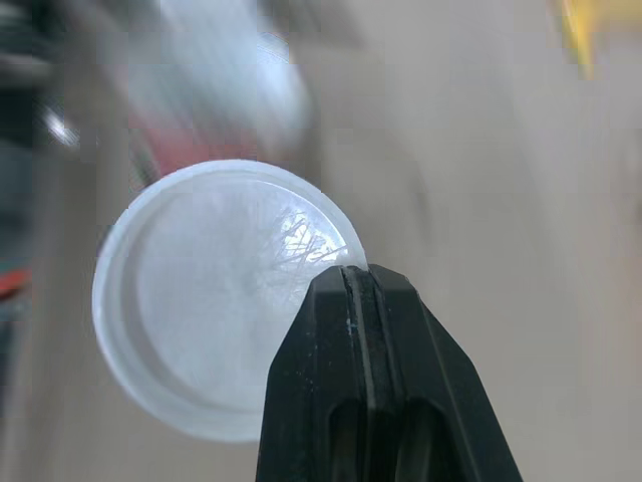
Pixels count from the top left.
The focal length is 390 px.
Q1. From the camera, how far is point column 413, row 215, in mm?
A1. It's roughly 272mm from the lens.

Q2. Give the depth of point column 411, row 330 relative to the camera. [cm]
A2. It's 6.7cm away.

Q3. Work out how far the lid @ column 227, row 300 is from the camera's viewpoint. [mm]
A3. 106mm, roughly.

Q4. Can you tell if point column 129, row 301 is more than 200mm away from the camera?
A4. no

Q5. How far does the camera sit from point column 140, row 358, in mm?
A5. Somewhere near 99mm.

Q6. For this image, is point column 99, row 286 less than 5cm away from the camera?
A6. no

